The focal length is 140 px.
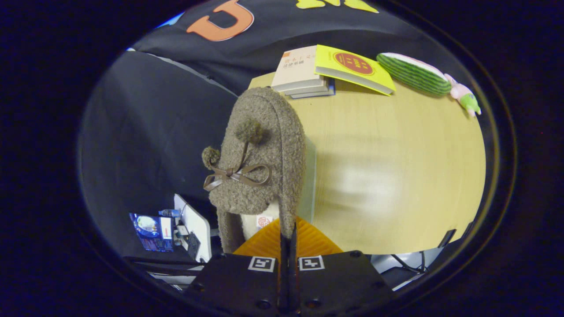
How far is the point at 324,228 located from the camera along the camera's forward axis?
1.174 ft

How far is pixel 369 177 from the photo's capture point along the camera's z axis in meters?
0.336

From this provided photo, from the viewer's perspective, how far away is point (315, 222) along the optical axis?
37.6 centimetres

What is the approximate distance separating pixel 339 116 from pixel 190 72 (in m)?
0.963

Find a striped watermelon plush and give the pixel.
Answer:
(411,72)

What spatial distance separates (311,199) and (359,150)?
8.07 inches

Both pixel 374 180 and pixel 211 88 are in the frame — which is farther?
pixel 211 88

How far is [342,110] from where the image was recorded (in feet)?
1.356

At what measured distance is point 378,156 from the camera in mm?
334

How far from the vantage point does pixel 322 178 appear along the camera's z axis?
1.302 feet

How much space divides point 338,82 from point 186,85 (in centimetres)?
89.2

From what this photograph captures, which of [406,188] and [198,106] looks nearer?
[406,188]

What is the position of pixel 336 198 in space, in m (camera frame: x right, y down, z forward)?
(0.136, 0.107, 0.365)

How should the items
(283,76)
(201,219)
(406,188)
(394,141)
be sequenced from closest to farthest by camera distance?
(406,188), (394,141), (283,76), (201,219)

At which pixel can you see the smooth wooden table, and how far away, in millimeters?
(396,175), 298 millimeters

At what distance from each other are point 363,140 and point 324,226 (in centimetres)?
30.0

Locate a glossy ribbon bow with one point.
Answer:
[235,175]

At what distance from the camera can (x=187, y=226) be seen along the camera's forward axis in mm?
753

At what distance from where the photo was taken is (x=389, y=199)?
0.294 meters

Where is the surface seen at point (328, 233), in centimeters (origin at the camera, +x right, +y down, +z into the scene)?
(11.6, 22.1, 35.0)

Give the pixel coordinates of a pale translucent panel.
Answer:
[309, 185]
